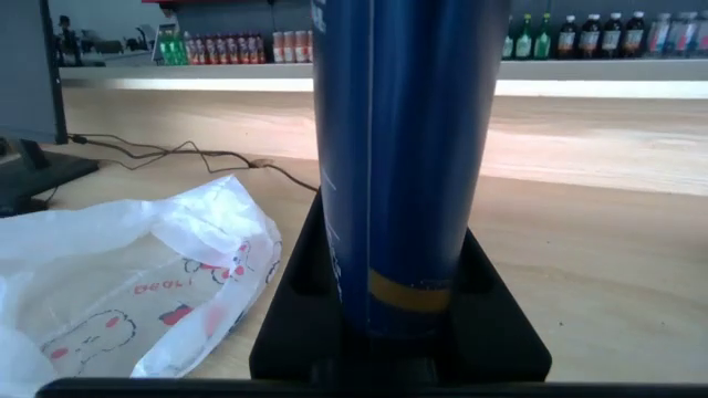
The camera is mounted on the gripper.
> Check which of the point at (593, 22) and the point at (680, 358) is farther from the camera.
point at (593, 22)
> Check which of the bag at (132, 289) and the point at (228, 198) is farther from the camera.
point at (228, 198)
> Check which of the point at (151, 156) and the point at (73, 207) is farther from the camera.
point at (151, 156)
